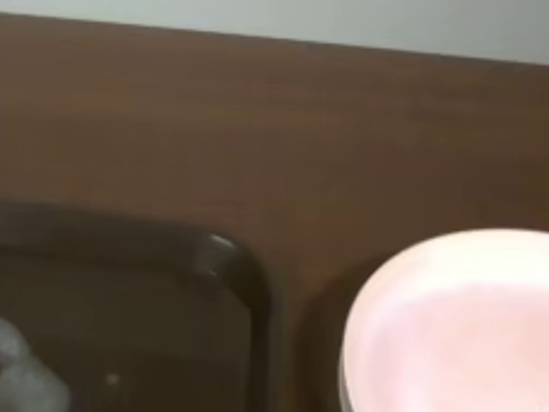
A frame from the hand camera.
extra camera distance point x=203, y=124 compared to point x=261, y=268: 5.3 inches.
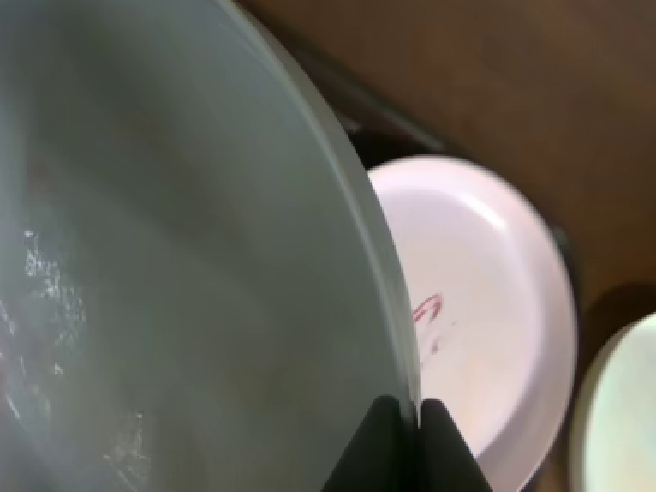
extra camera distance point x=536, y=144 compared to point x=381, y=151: 2.2 inches.
